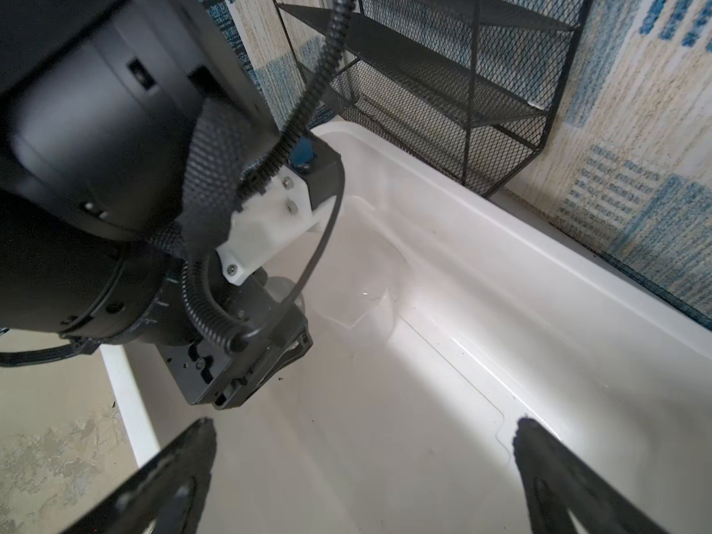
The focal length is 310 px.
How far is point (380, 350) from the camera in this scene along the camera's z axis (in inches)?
13.17

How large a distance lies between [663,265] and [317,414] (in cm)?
38.5

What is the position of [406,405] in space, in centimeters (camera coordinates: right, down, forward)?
(5.1, 12.8, 30.2)

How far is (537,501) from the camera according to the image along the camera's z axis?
8.3cm

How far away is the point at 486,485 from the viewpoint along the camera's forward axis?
258 mm

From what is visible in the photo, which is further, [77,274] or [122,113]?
[77,274]

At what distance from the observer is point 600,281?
158mm

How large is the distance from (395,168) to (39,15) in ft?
0.661

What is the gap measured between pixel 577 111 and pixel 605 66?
4.3cm

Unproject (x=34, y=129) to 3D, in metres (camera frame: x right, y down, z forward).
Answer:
(-0.076, -0.031, 0.075)

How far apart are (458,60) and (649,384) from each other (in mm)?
351

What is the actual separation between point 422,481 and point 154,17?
320mm

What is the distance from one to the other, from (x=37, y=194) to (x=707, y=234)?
438 millimetres

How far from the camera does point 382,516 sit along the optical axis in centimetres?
26.3

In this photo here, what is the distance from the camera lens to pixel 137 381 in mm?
184

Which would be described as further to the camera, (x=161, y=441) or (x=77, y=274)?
(x=161, y=441)

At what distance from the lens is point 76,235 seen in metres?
0.105

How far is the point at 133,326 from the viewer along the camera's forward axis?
0.134m

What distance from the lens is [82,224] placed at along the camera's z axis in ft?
0.291

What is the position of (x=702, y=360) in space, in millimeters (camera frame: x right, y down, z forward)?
(158, 40, 134)

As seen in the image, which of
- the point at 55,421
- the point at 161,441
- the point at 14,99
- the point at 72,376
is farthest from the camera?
the point at 72,376

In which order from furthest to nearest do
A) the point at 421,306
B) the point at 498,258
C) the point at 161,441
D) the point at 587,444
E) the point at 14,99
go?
1. the point at 421,306
2. the point at 587,444
3. the point at 498,258
4. the point at 161,441
5. the point at 14,99

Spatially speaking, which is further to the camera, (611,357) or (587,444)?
(587,444)
